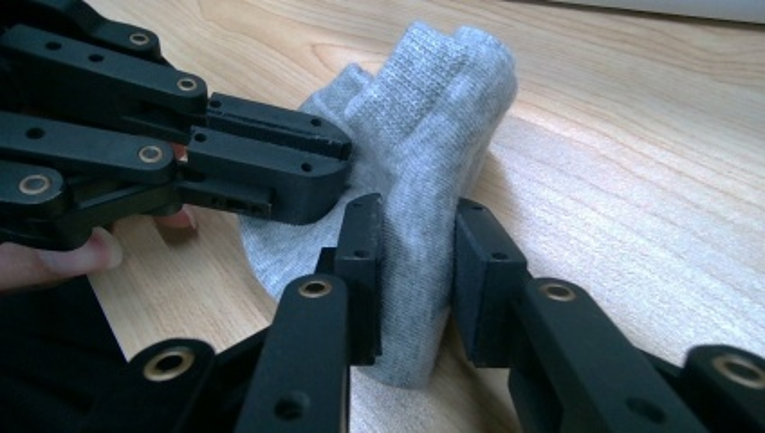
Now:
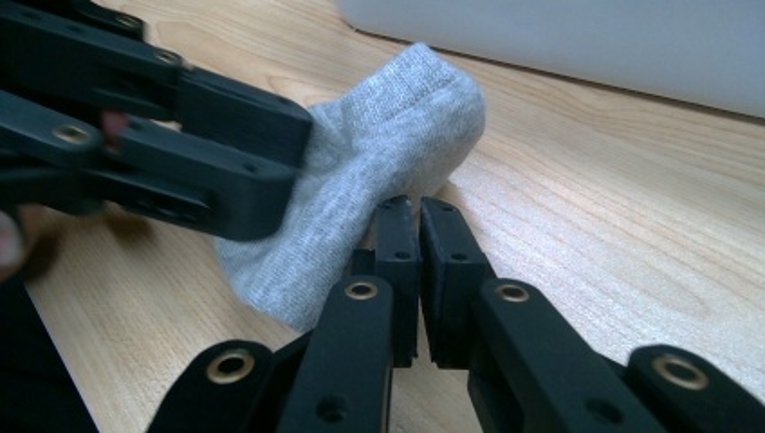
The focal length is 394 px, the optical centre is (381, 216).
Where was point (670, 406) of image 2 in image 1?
on the gripper
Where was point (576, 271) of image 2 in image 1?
[695, 261]
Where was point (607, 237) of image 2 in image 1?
[737, 217]
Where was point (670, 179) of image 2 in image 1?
out of view
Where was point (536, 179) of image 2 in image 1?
[635, 146]
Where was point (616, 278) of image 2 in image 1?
[754, 271]
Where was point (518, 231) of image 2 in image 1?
[614, 212]
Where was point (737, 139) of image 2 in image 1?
out of view
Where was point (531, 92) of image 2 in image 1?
[623, 39]
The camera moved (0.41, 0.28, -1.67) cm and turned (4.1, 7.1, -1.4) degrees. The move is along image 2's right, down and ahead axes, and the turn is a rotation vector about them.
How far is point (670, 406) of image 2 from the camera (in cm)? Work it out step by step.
Match in image 1: it moves with the camera, so can't triangulate
Depth by eye ≈ 5.0 cm
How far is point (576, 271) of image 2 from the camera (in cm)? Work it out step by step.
Match in image 1: (695, 261)
Lens distortion: small
With the camera's turn undone = (695, 261) rotated by (-4.1, -7.1, 1.4) degrees = (623, 291)
Disparity in x = 623 - 576 = 47 px
Pixels from centre = 623 - 381 = 242 px
Depth = (focal length · move right - pixels from centre · move ahead) / disparity = (394 · 0.41 - 242 · (-1.67)) / 47 = (161.54 - (-404.14)) / 47 = 565.68 / 47 = 12.0 cm
